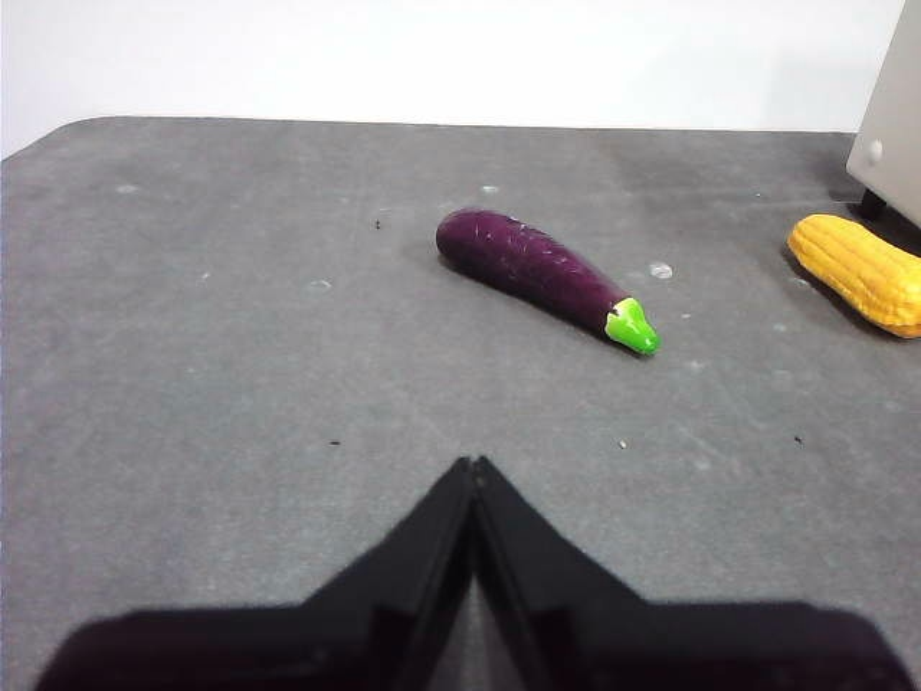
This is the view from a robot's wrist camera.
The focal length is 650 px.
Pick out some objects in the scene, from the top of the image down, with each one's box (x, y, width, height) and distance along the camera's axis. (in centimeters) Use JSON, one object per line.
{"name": "purple eggplant", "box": [436, 209, 223, 145], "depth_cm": 40.0}
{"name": "yellow corn cob", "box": [787, 214, 134, 124], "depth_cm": 38.2}

